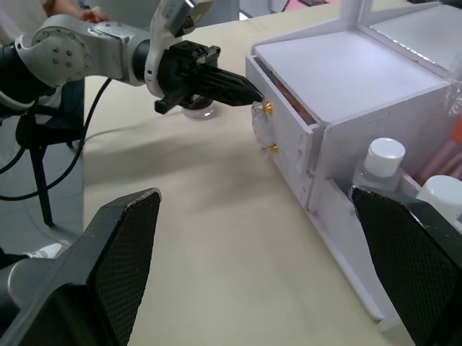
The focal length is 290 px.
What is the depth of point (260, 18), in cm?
72.4
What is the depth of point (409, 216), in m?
0.071
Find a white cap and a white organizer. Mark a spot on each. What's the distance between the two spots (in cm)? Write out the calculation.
White cap: pixel (385, 154), depth ~ 19.4 cm
White organizer: pixel (363, 91), depth ~ 23.8 cm
Difference in the image plane ~ 5.6 cm
Depth difference = 23.8 - 19.4 = 4.4 cm
Total distance = sqrt(difference in the image plane**2 + depth difference**2) = sqrt(5.6**2 + 4.4**2) = 7.1 cm
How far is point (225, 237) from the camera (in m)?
0.289
